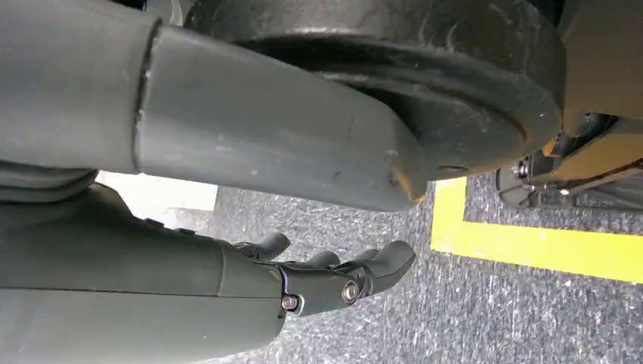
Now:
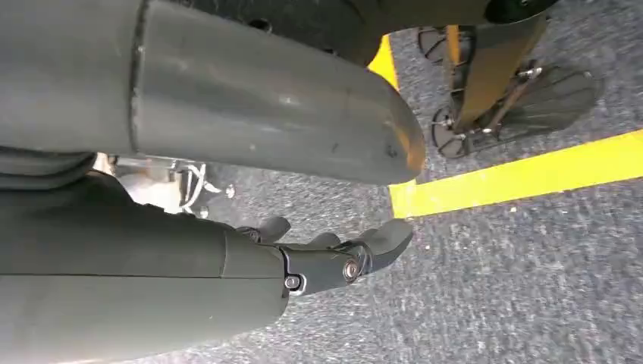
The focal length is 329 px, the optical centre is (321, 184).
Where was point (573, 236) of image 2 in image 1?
[633, 337]
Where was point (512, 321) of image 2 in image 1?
out of view
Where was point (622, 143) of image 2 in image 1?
out of view
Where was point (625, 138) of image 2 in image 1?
out of view
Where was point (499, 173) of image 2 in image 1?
[562, 238]
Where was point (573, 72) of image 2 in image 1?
out of view
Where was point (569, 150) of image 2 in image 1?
out of view
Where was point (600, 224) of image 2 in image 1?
out of view
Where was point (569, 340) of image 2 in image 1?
out of view
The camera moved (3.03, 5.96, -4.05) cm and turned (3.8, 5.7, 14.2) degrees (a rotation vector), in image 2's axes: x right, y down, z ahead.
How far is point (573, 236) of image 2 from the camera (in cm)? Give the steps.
In image 1: (633, 337)
Lens distortion: small
Corrected for the turn = (633, 337) rotated by (-3.8, -5.7, -14.2) degrees = (610, 276)
Shift in y = 276 - 236 = 40 px
Pixels from centre = 276 - 184 = 92 px
Depth = (focal length * move down - pixels from centre * move ahead) / shift = (329 * 5.96 - 92 * (-4.05)) / 40 = (1960.84 - (-372.6)) / 40 = 2333.44 / 40 = 58.3 cm
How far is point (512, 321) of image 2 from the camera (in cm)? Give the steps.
In image 1: out of view, so can't triangulate
Depth ≈ 64.0 cm
